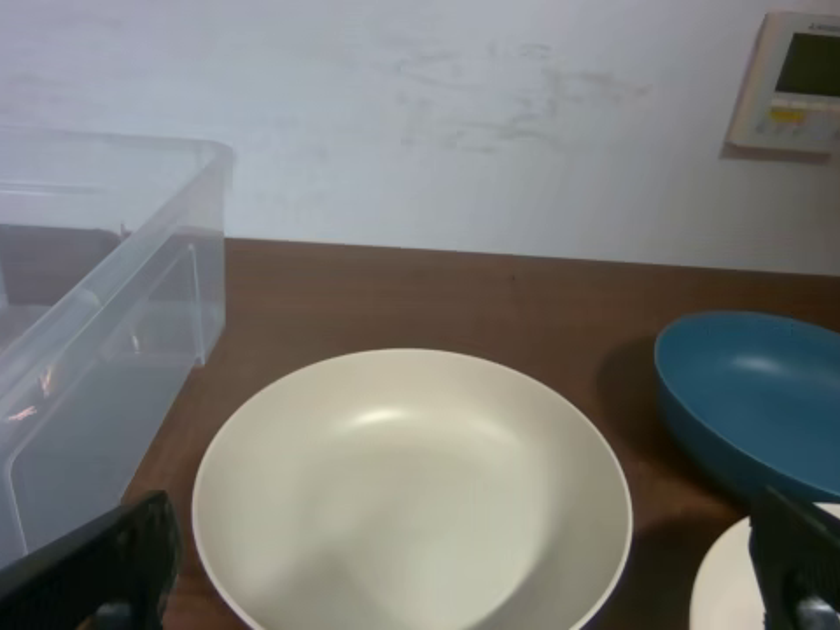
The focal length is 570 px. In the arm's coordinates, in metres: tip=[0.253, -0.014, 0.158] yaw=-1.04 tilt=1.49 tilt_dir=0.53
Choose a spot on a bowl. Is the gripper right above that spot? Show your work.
Bowl: pixel (800, 412)
Where the gripper would land: below the picture
Gap right in the picture ≈ 0.273 m
Gap up in the picture ≈ 0.268 m
Picture right, in the arm's axes = (cos(yaw), sin(yaw)) = (cos(-1.04), sin(-1.04)) = (0.506, -0.862)
Picture up, in the arm's axes = (-sin(yaw), cos(yaw)) = (0.862, 0.506)
Move = gap right · picture right + gap up · picture up = 0.273 · (0.506, -0.862) + 0.268 · (0.862, 0.506) = (0.369, -0.100) m
New position = tip + move = (0.253, -0.014) + (0.369, -0.100) = (0.622, -0.114) m
Distance to move = √(0.369² + (-0.100)²) = 0.382 m
Lined up (within 0.02 m)? 0.382 ≥ 0.02, so no
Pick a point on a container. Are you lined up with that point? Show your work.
Container: pixel (62, 224)
Where the gripper would land: below the picture
Gap right in the picture ≈ -0.284 m
Gap up in the picture ≈ 0.326 m
Picture right, in the arm's axes = (cos(yaw), sin(yaw)) = (cos(-1.04), sin(-1.04)) = (0.506, -0.862)
Picture up, in the arm's axes = (-sin(yaw), cos(yaw)) = (0.862, 0.506)
Move = gap right · picture right + gap up · picture up = -0.284 · (0.506, -0.862) + 0.326 · (0.862, 0.506) = (0.137, 0.410) m
New position = tip + move = (0.253, -0.014) + (0.137, 0.410) = (0.390, 0.396) m
Distance to move = √(0.137² + 0.410²) = 0.432 m
Lined up (within 0.02 m)? 0.432 ≥ 0.02, so no
